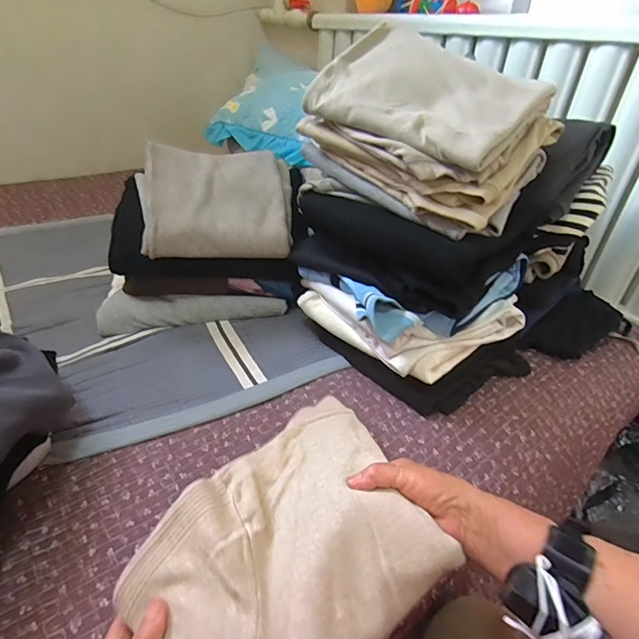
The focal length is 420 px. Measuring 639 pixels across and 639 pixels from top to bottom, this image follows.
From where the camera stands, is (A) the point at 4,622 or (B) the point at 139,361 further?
(B) the point at 139,361

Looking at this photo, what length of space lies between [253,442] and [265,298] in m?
0.285

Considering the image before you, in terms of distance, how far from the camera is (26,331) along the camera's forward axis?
758 mm

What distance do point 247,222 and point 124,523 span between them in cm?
46.4

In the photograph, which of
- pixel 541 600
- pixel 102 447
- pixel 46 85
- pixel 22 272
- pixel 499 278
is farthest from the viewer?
pixel 46 85

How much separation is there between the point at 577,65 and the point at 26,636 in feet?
3.871

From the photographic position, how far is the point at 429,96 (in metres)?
0.548

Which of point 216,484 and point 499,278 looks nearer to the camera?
point 216,484

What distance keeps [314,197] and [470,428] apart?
408 millimetres

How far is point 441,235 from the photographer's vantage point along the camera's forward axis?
52.5 centimetres

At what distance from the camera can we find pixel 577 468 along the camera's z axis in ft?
2.114

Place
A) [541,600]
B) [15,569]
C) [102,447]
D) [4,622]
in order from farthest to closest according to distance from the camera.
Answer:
[102,447] > [15,569] > [4,622] > [541,600]

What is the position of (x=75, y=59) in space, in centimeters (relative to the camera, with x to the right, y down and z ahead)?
(-79.3, -84.3, 135.0)

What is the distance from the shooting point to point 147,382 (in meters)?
0.647

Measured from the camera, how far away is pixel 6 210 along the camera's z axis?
1101 mm

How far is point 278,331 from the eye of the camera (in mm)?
741

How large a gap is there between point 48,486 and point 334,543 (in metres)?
0.362

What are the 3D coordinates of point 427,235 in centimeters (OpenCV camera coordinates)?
(13.3, -10.4, 51.5)

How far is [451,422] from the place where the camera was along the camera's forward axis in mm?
562

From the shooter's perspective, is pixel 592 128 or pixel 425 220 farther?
pixel 592 128

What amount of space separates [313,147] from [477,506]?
0.518 m

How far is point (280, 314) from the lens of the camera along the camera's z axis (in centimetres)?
77.2

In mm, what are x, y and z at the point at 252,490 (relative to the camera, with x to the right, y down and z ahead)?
(-66, 169, 411)
